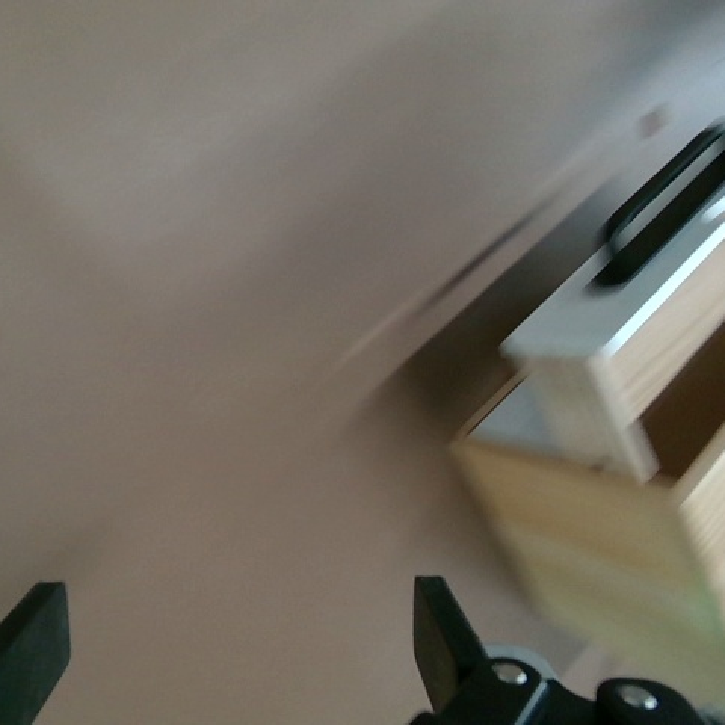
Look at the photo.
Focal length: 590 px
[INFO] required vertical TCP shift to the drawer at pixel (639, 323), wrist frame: 73 millimetres up
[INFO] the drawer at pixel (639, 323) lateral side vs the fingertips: Right
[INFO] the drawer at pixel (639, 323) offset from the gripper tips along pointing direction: 186 millimetres
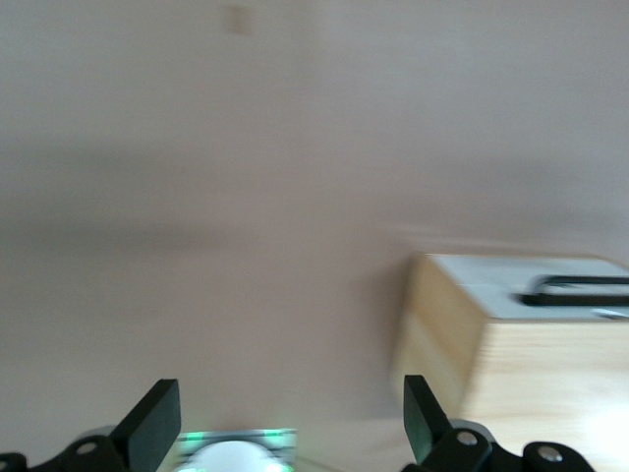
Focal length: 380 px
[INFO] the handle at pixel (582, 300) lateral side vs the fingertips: Right
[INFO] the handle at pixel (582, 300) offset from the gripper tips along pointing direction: 287 millimetres
